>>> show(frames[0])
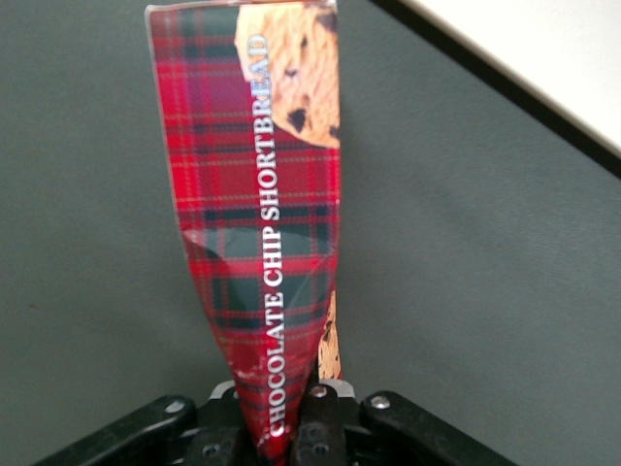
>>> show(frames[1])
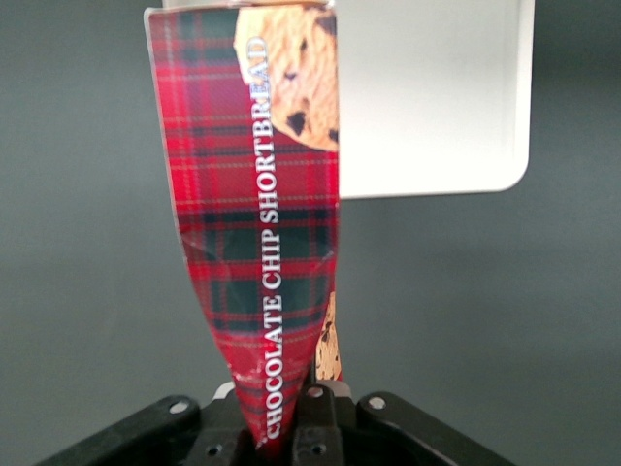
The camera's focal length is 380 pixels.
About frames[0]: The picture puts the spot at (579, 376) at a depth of 7.7 inches.
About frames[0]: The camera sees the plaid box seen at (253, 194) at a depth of 3.1 inches.
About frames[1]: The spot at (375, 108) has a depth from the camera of 16.1 inches.
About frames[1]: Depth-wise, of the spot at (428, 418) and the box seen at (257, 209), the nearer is the box seen at (257, 209).
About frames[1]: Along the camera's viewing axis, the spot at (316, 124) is 2.9 inches out.
